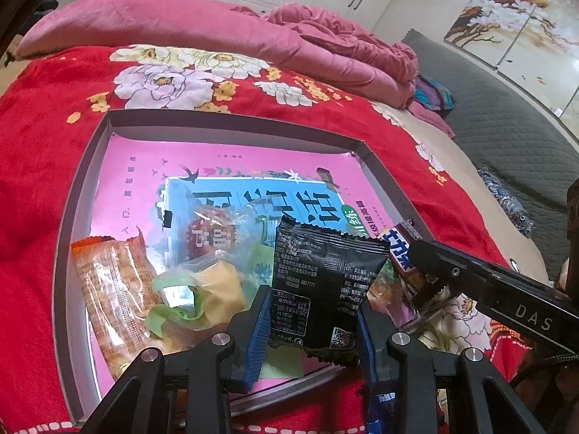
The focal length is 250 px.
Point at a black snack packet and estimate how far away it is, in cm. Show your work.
Location: (326, 269)
Edge pixels: (272, 279), (360, 302)
Apparent span = sqrt((360 - 272)^2 + (302 - 279)^2) = 91 px
True span ≈ 4.0 cm
Depth = focal length * true span / apparent span = 250 * 4.0 / 91 = 11.0 cm
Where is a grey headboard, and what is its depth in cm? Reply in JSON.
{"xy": [501, 131], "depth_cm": 107.3}
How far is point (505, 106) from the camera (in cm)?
104.0
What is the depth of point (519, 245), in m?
0.63
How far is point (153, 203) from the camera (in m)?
0.15
